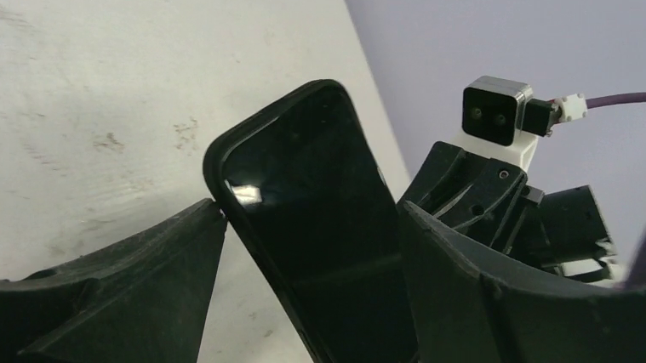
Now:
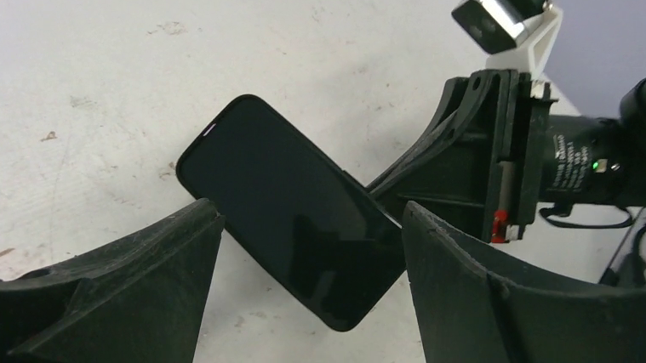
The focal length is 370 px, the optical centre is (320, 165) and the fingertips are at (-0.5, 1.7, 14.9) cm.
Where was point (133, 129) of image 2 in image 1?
[72, 78]
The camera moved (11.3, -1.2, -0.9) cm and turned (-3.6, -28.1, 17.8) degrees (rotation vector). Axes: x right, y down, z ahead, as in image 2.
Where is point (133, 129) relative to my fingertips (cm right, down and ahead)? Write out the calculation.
Same point in image 1: (72, 78)
Lens distortion: small
Corrected for the turn = (72, 78) rotated by (3.6, 28.1, -17.8) degrees = (265, 113)
Shift in x = 265 − 133 = 132 px
Pixels from centre = 265 − 320 = -55 px
Depth = (focal length × move right − pixels from centre × move ahead) / shift = (370 × 11.3 − (-55) × (-0.9)) / 132 = (4181 − 49.5) / 132 = 4131.5 / 132 = 31.3 cm
Right of the camera ≈ -16.0 cm
Down from the camera ≈ -3.1 cm
Offset = (right, down, depth) − fingertips = (-16.0, -3.1, 31.3) − (-0.5, 1.7, 14.9) = (-15.5, -4.8, 16.4) cm
Is that point where the fingertips would close? no
